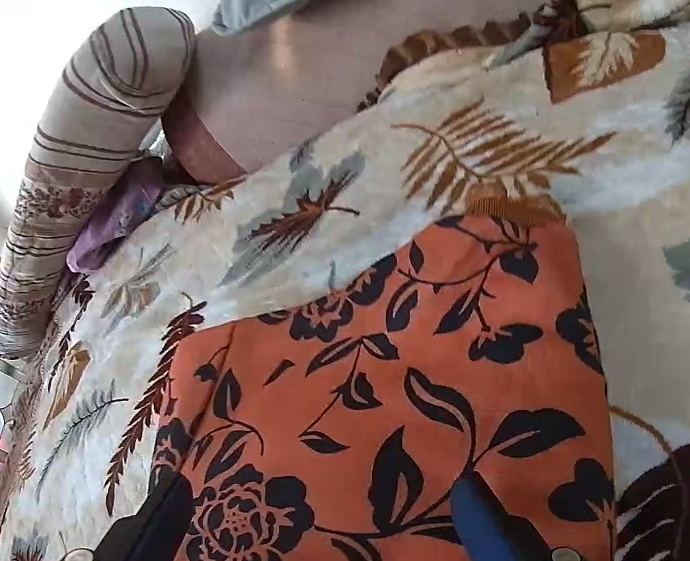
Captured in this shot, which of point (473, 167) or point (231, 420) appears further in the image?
point (473, 167)

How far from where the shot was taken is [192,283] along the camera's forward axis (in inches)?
16.09

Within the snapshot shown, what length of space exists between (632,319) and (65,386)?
0.638m

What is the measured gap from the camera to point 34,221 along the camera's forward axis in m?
0.434

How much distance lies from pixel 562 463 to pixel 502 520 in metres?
0.037

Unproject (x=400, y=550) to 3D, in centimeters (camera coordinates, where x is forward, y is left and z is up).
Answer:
(11.2, -2.0, -8.8)

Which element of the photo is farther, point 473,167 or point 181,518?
point 473,167

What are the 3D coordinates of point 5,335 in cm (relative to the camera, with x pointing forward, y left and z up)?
(59.7, 67.2, -6.9)

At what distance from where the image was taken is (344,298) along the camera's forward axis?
0.207 m

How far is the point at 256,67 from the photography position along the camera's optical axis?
0.438m

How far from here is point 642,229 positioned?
17.6 cm

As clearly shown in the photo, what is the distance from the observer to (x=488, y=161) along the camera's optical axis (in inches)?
10.71

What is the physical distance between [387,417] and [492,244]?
0.087m

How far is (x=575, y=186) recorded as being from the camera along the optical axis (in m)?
0.215

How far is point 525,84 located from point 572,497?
33.1 centimetres

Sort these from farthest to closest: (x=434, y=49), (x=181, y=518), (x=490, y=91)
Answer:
(x=434, y=49)
(x=490, y=91)
(x=181, y=518)

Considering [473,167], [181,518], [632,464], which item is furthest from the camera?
[473,167]

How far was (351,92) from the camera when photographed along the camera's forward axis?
0.435 meters

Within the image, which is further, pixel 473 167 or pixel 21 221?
pixel 21 221

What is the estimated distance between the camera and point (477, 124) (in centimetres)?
30.6

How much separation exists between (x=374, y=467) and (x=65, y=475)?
0.416 m

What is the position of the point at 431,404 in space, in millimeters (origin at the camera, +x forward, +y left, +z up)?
(145, -33, -45)

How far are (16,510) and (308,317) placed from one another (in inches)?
22.62
